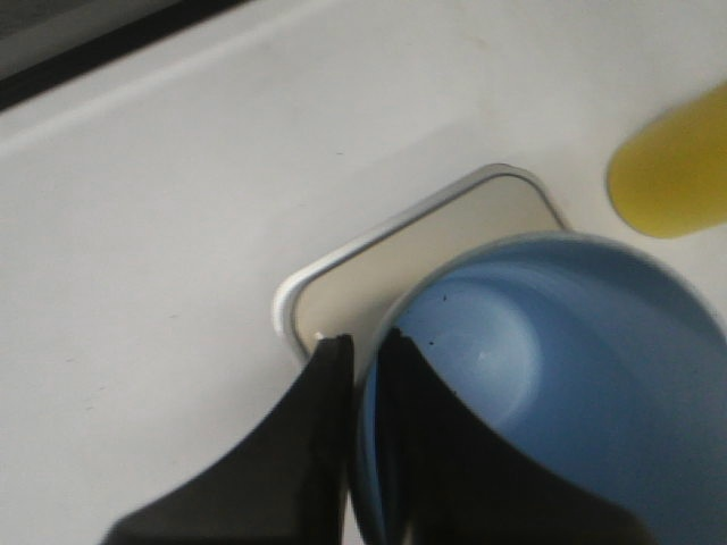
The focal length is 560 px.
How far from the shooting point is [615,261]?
0.169 m

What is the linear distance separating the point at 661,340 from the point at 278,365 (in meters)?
0.174

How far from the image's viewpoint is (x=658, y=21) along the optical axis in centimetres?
33.6

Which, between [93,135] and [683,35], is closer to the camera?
[93,135]

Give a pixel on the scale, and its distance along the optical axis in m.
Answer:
[432,245], 0.256 m

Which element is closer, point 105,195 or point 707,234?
point 105,195

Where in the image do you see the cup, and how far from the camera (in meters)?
(546, 376), 0.183 meters

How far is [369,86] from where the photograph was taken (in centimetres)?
30.9

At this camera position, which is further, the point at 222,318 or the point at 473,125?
the point at 473,125

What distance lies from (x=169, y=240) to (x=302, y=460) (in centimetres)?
23.3

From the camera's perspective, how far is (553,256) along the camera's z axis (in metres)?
0.169

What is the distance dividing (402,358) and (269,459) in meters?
0.041

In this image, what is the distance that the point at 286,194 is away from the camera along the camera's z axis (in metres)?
0.292

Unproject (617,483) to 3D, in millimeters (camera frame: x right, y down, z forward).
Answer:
(72, 68, 161)

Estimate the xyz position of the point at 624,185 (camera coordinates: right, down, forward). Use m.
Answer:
(0.139, -0.033, 0.299)

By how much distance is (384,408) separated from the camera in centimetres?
9.9

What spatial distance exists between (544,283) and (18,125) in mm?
267

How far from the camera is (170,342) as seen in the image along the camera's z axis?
0.274 m

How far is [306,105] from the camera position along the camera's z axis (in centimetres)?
30.3
